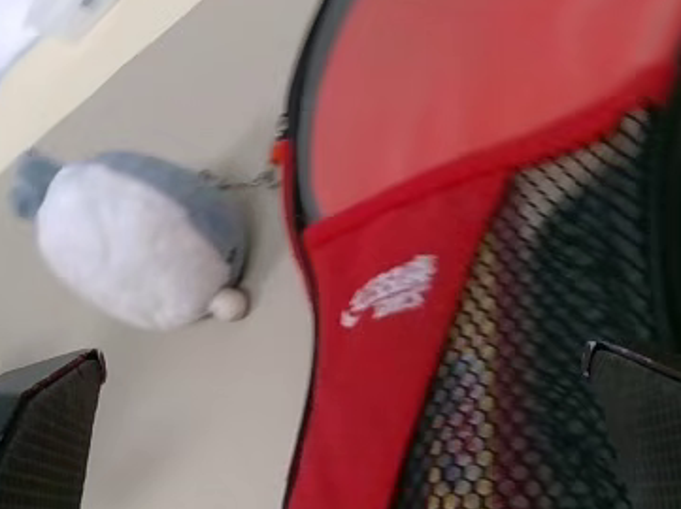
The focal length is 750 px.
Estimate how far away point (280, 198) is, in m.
0.304
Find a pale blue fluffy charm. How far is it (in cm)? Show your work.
Location: (142, 236)
Edge pixels: (39, 239), (247, 243)
Size in the image = √((247 − 39)² + (243 − 239)²) = 208 px
Physical size ≈ 8.4 cm
Depth = focal length × physical size ÷ size in the image = 750 × 8.4 ÷ 208 = 30.3 cm
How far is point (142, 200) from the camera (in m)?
0.281
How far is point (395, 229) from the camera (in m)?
0.224
